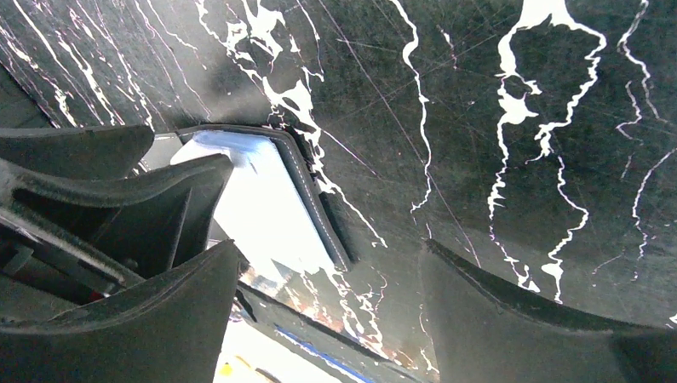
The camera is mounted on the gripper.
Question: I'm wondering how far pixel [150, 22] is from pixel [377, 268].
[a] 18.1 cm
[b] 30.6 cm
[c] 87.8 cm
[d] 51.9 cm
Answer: a

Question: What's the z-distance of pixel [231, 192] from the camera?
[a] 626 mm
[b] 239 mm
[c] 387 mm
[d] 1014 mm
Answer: b

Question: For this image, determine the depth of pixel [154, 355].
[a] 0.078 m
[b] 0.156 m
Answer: a

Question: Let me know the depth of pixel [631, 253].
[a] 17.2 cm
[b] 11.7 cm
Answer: b

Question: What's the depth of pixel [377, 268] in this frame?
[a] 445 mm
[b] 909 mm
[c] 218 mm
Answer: c

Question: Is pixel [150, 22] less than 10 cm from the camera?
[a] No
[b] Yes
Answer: a

